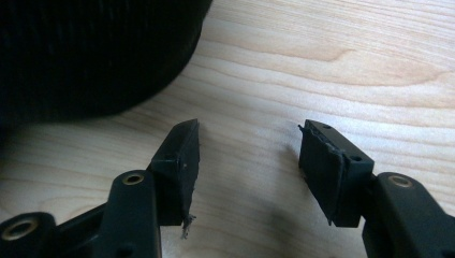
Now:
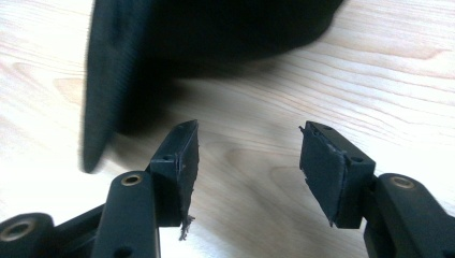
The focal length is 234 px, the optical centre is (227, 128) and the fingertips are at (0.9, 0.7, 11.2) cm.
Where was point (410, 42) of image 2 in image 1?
[314, 41]
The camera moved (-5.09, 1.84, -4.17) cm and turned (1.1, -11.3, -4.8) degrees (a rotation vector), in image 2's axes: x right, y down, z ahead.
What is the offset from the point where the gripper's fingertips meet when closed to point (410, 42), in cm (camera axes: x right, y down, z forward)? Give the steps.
Match in image 1: (314, 41)
Lens distortion: small
With the camera's turn undone = (314, 41) rotated by (-1.1, 11.3, 4.8) degrees = (378, 48)
Shift in x = 378 − 410 = -32 px
Pixels from centre = 378 − 227 = 151 px
Depth = (focal length × move right − pixels from centre × move ahead) ÷ shift = (234 × (-5.09) − 151 × (-4.17)) ÷ (-32) = (-1191.06 − (-629.67)) ÷ (-32) = -561.39 ÷ (-32) = 17.5 cm
Right of the camera ≈ 13.9 cm
Down from the camera ≈ -6.5 cm
Offset = (right, down, depth) − fingertips = (13.9, -6.5, 17.5) − (0.9, 0.7, 11.2) = (13.0, -7.2, 6.3) cm
Is that point where the fingertips would close? no
